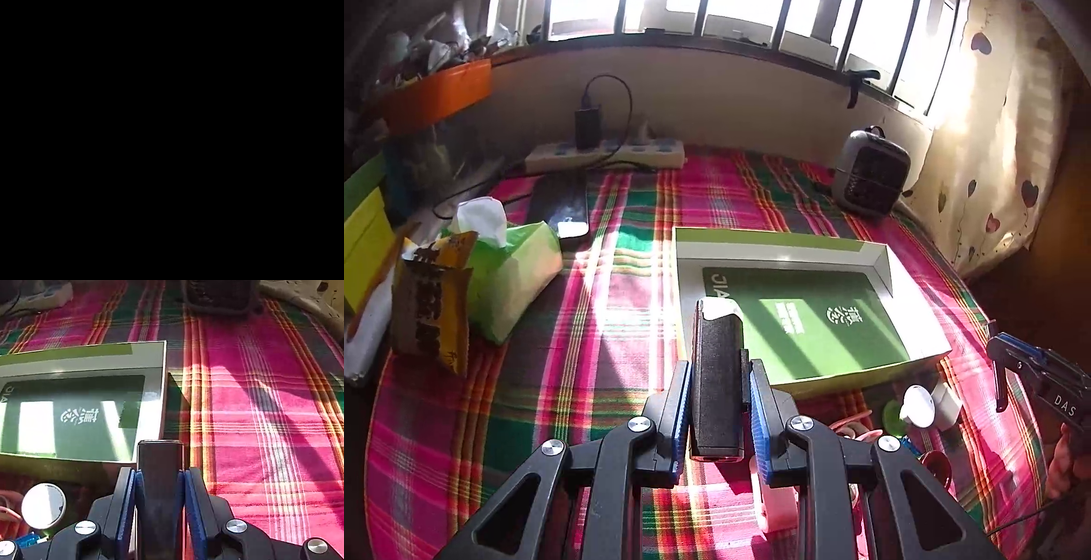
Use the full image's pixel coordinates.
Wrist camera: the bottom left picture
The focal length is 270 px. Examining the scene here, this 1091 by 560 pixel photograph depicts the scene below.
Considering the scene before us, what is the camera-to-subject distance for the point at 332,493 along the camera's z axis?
186mm

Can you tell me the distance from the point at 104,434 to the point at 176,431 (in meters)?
0.07

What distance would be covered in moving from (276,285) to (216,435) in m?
0.36

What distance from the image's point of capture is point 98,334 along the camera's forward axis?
0.36 metres

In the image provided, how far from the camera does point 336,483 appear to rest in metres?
0.19

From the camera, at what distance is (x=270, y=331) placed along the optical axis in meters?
0.35

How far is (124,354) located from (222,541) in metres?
0.24

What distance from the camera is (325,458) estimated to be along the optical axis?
0.21 m

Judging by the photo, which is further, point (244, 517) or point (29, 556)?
point (244, 517)

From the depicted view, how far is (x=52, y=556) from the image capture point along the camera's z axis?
61 mm

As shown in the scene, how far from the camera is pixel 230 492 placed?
0.20m

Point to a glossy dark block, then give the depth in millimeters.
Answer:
(160,508), 111 millimeters

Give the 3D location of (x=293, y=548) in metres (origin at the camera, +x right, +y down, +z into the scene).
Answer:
(0.038, 0.040, 0.071)

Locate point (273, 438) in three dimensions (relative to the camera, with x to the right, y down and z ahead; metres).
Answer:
(0.091, 0.017, 0.227)

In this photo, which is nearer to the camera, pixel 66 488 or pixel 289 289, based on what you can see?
pixel 66 488

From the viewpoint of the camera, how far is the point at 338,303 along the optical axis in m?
0.45

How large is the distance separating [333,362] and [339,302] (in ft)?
0.87

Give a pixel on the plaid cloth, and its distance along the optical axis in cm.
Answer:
(268, 421), 24.1 cm

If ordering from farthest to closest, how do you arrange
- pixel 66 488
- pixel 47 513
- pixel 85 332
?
pixel 85 332
pixel 66 488
pixel 47 513
